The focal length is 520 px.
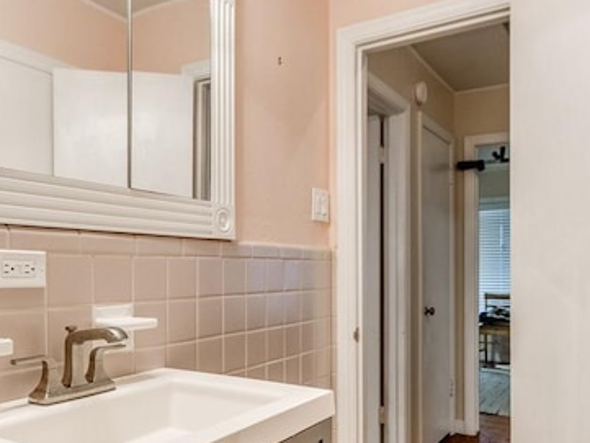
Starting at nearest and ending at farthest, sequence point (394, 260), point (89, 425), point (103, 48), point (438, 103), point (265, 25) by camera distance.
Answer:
point (89, 425), point (103, 48), point (265, 25), point (394, 260), point (438, 103)

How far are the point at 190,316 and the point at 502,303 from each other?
239 inches

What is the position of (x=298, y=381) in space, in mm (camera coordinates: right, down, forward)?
(11, 568, 1786)

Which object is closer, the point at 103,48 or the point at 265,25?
the point at 103,48

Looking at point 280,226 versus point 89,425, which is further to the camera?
point 280,226

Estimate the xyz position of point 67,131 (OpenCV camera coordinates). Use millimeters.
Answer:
(-489, -190, 1131)

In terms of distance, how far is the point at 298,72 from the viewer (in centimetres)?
193

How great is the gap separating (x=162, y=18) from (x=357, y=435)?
1577 millimetres

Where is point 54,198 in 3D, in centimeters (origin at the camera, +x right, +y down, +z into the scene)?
(-49, -4, 107)

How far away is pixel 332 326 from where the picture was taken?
2003 mm

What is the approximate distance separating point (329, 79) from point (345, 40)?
16cm

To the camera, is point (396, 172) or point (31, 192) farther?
point (396, 172)

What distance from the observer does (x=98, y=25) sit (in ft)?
4.02

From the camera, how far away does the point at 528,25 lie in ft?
5.36

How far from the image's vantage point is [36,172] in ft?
3.45

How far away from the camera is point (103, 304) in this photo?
3.75ft

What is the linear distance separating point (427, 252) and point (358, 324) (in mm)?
1375

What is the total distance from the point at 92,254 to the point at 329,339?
1101mm

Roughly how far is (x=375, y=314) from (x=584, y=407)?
4.99 ft

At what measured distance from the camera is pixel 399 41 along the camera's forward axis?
2.02m

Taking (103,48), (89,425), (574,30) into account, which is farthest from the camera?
(574,30)

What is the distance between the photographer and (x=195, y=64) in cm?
145

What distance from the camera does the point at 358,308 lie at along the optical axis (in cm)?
199
